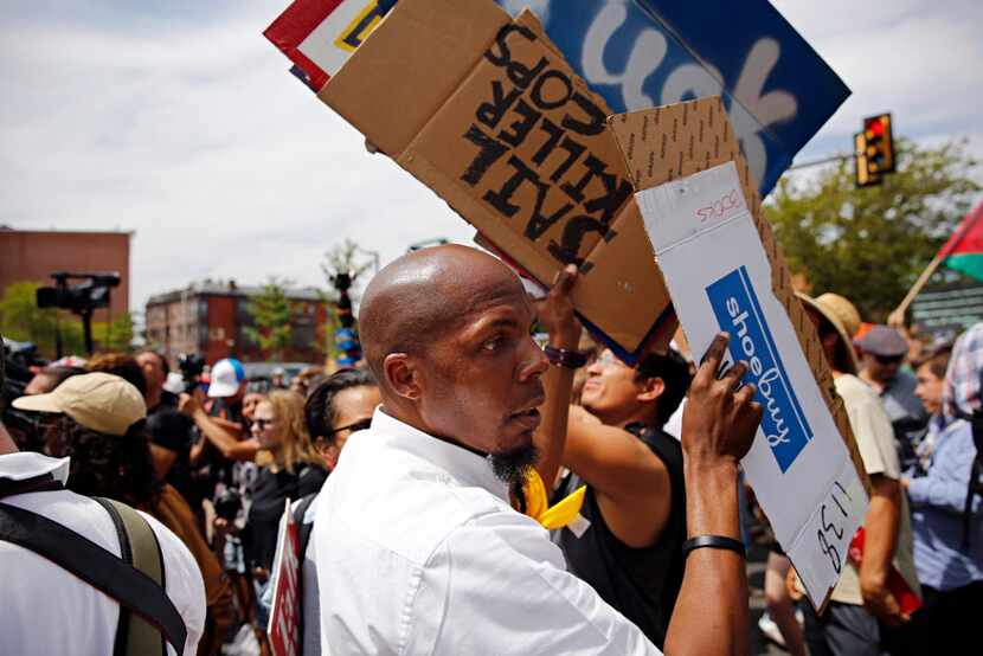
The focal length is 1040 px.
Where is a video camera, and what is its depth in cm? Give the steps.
Location: (78, 297)
Opposite edges: (39, 307), (119, 278)
Span in pixels = sqrt((119 - 39)**2 + (307 - 278)**2) = 85 px
Actual span ~ 35.6 cm
Depth = focal length * actual span / span in pixels = 1040 * 35.6 / 85 = 435.6 cm
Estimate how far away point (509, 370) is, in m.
1.44
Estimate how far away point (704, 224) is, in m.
1.47
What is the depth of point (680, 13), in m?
1.62
